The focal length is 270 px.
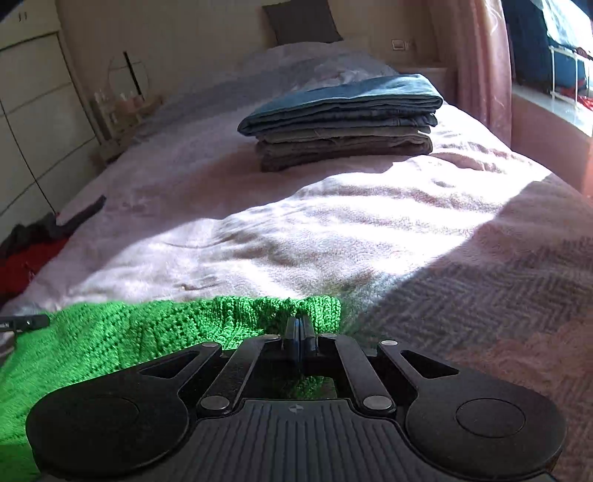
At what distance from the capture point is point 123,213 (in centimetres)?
50.5

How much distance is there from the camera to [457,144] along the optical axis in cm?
31.2

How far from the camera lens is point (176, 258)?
12.39 inches

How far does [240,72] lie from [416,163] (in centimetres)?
138.1

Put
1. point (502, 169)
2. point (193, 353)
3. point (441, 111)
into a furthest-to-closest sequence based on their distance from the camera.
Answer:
point (441, 111)
point (502, 169)
point (193, 353)

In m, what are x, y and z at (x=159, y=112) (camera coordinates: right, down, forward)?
(-0.813, -0.859, 1.335)

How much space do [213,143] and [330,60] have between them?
2.658 ft

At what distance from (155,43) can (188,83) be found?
694 millimetres

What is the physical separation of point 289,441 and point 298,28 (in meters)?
1.919

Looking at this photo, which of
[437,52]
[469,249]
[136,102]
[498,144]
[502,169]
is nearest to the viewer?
[469,249]

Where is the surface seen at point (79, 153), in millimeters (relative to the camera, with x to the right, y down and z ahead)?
(-1852, -891, 1703)

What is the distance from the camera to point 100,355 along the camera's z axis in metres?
0.178

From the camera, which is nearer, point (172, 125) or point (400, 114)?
point (400, 114)

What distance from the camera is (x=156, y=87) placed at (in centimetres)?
167.7

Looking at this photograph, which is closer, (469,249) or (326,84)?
(469,249)

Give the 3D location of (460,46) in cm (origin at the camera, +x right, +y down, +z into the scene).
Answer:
(80.7, -103.5, 88.0)

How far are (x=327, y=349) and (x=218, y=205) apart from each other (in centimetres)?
34.5

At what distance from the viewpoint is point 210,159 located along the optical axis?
1.891 ft

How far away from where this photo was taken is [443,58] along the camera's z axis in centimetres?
127.7

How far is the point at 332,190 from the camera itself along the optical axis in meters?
0.304

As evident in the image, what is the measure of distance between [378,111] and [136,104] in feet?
7.373

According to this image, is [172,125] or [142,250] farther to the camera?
[172,125]

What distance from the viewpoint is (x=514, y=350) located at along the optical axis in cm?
10.5
